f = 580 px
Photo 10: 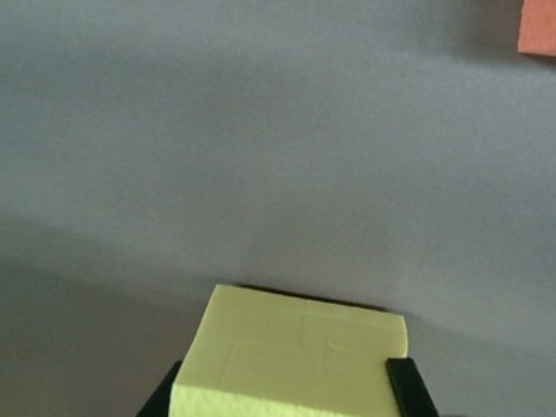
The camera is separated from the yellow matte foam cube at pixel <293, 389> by 13.0 cm.
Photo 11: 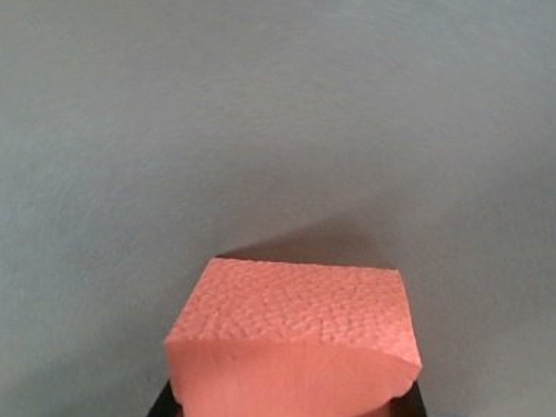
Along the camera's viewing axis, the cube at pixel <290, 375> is 12.9 cm out.
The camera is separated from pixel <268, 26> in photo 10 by 17.4 cm.
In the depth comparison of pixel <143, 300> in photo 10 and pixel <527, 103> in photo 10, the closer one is pixel <527, 103> in photo 10.
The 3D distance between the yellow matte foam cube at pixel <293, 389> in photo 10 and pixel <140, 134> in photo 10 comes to 9.7 cm.
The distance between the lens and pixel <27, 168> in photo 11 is 19.0 cm.
